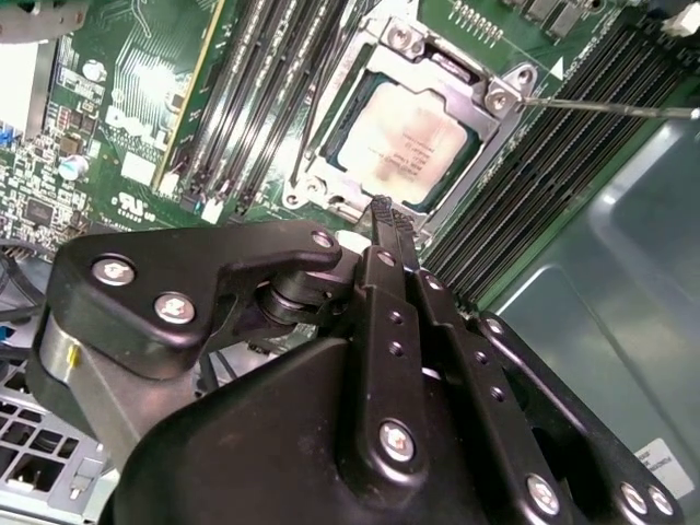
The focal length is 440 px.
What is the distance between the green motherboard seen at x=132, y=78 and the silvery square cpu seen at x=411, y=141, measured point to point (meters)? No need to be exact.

about 0.11 metres

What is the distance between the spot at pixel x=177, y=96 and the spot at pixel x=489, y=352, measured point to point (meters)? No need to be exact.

about 0.15 metres

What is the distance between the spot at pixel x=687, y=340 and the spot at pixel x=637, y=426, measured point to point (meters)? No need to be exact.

about 0.03 metres

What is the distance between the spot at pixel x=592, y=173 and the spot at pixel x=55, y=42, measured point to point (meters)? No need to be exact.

about 0.22 metres

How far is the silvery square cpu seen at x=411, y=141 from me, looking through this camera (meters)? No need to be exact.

about 0.18 metres

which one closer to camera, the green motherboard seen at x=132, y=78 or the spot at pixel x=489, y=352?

the spot at pixel x=489, y=352

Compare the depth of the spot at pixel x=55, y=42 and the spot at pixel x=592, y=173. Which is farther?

the spot at pixel x=592, y=173

